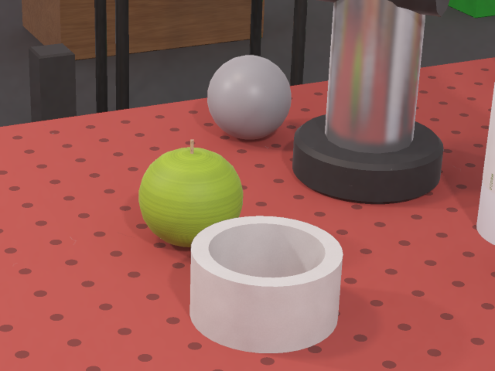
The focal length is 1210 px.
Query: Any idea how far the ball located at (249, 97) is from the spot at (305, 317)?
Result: 32.1 centimetres
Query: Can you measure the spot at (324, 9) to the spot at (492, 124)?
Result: 313.7 centimetres
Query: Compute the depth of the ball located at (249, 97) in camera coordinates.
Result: 103.6 centimetres
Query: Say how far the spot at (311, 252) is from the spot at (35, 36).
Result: 289.9 centimetres
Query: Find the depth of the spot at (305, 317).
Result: 75.8 centimetres
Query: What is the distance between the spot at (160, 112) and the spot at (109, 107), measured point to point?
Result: 198.3 centimetres
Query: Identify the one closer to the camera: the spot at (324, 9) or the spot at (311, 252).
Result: the spot at (311, 252)
